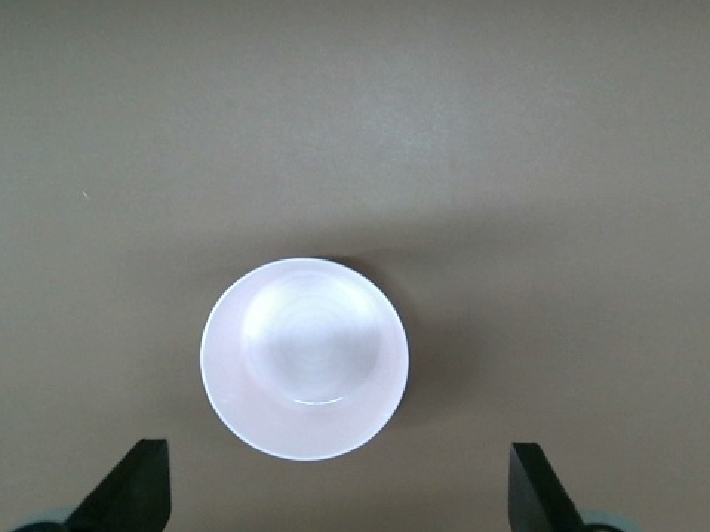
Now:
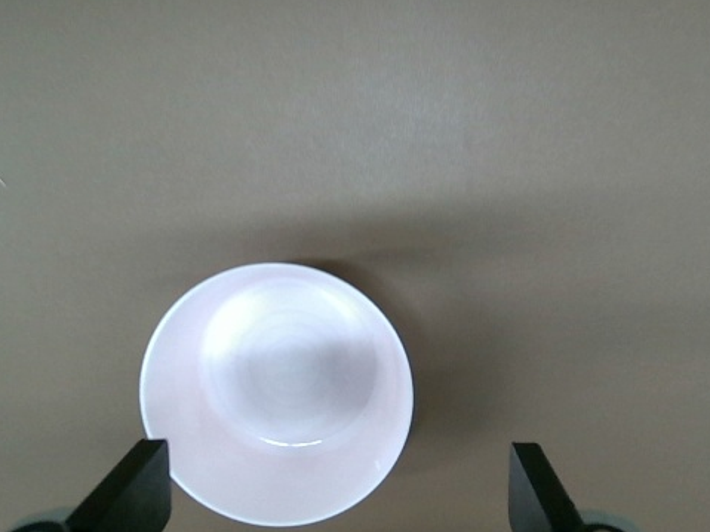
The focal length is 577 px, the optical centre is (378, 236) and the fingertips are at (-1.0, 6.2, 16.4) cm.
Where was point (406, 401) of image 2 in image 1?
[403, 368]
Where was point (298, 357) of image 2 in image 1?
[318, 334]
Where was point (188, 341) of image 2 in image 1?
[233, 322]
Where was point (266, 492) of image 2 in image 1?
[293, 437]
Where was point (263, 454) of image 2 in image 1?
[290, 410]
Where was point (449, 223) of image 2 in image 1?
[439, 228]
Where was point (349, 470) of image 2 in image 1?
[357, 420]
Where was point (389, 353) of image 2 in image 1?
[390, 331]
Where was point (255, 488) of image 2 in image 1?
[285, 434]
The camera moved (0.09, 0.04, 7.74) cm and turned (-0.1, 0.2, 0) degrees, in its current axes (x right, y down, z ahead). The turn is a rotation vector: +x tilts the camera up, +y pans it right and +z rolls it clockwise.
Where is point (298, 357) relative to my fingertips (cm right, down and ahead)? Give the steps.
In image 1: (318, 334)
Lens distortion: small
Without the rotation = (318, 334) rotated by (0.1, -0.2, 0) degrees = (316, 333)
Disparity in y = 333 - 357 = -24 px
Pixels from centre = 333 - 236 = 97 px
Depth = (focal length * move down - pixels from centre * move ahead) / disparity = (577 * 0.04 - 97 * 7.74) / (-24) = (23.08 - 750.78) / (-24) = -727.7 / (-24) = 30.3 cm
Right of the camera = (x - centre x) * depth / focal length = (298 - 378) * 30.3 / 577 = -4.2 cm
Down from the camera = (y - centre y) * depth / focal length = (357 - 236) * 30.3 / 577 = 6.4 cm
From the fingertips = (right, down, depth) - fingertips = (-4.2, 6.4, 30.3) - (-1.0, 6.2, 16.4) = (-3.2, 0.2, 13.9) cm
Between the fingers? no
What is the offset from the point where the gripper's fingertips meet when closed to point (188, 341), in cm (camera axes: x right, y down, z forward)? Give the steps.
In image 1: (233, 322)
Lens distortion: small
Without the rotation = (233, 322) rotated by (0.1, -0.2, 0) degrees = (231, 321)
Disparity in x = 231 - 188 = 43 px
Pixels from centre = 231 - 378 = -147 px
Depth = (focal length * move right - pixels from centre * move ahead) / disparity = (577 * 0.09 - (-147) * 7.74) / 43 = (51.93 - (-1137.78)) / 43 = 1189.71 / 43 = 27.7 cm
Right of the camera = (x - centre x) * depth / focal length = (188 - 378) * 27.7 / 577 = -9.1 cm
Down from the camera = (y - centre y) * depth / focal length = (341 - 236) * 27.7 / 577 = 5.0 cm
From the fingertips = (right, down, depth) - fingertips = (-9.1, 5.0, 27.7) - (-1.0, 6.2, 16.4) = (-8.1, -1.2, 11.3) cm
Between the fingers? no
